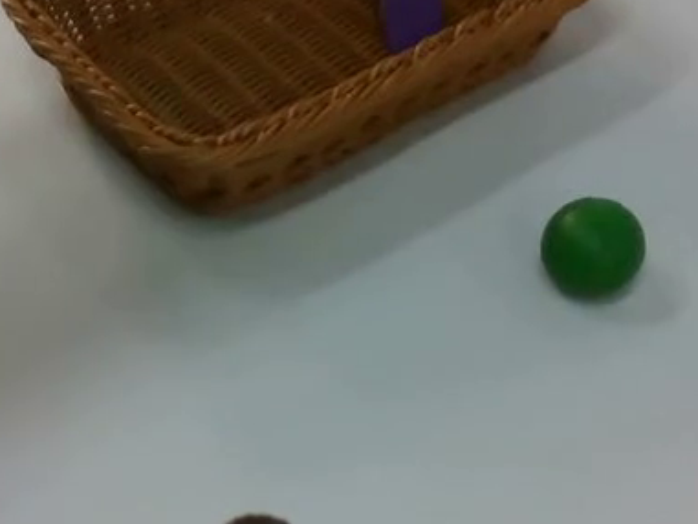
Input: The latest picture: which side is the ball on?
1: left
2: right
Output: 2: right
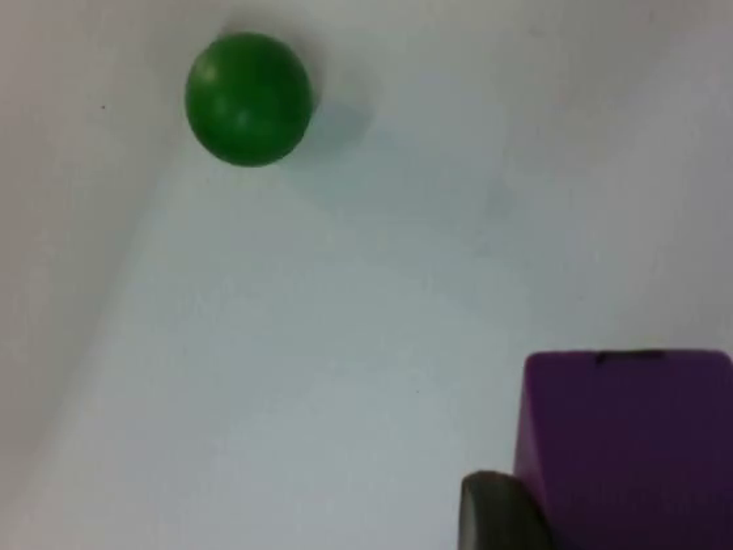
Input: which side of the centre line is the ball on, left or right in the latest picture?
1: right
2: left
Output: 2: left
